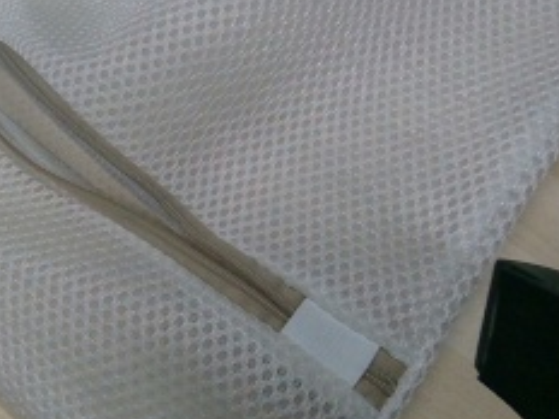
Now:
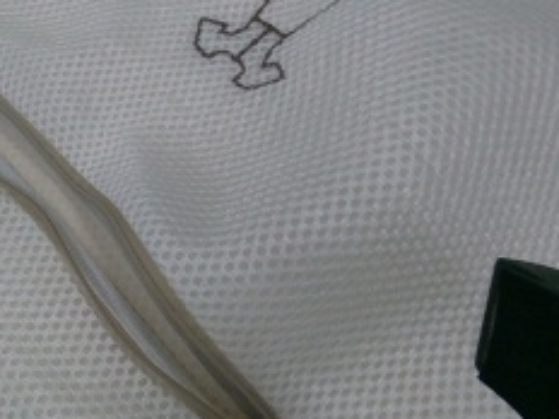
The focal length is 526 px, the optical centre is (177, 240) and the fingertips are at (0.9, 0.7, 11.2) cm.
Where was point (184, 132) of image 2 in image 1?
out of view
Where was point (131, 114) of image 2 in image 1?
out of view
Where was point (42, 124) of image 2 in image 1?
out of view
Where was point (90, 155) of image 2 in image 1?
out of view
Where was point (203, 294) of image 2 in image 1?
[96, 102]
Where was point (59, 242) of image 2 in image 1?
out of view
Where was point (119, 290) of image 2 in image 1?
[18, 123]
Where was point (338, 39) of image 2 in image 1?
out of view
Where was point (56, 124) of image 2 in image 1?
out of view
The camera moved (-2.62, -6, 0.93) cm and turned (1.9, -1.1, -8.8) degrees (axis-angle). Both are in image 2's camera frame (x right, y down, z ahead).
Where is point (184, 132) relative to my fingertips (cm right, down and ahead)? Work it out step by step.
Match in image 1: out of view, so can't triangulate
Estimated depth ≈ 20.2 cm
Right of the camera = (x − centre x) × depth ÷ focal length = (184 − 177) × 20.2 ÷ 526 = 0.3 cm
Down from the camera = (y − centre y) × depth ÷ focal length = (132 − 240) × 20.2 ÷ 526 = -4.1 cm
From the fingertips = (right, down, depth) − fingertips = (0.3, -4.1, 20.2) − (0.9, 0.7, 11.2) = (-0.6, -4.8, 9.0) cm
Would the fingertips close on that exact spot? no
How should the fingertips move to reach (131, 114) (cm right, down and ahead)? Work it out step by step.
Match in image 1: out of view, so can't triangulate
Estimated depth ≈ 20.7 cm
Right of the camera = (x − centre x) × depth ÷ focal length = (131 − 177) × 20.7 ÷ 526 = -1.8 cm
Down from the camera = (y − centre y) × depth ÷ focal length = (114 − 240) × 20.7 ÷ 526 = -5.0 cm
From the fingertips = (right, down, depth) − fingertips = (-1.8, -5.0, 20.7) − (0.9, 0.7, 11.2) = (-2.7, -5.7, 9.5) cm
Would the fingertips close on that exact spot? no
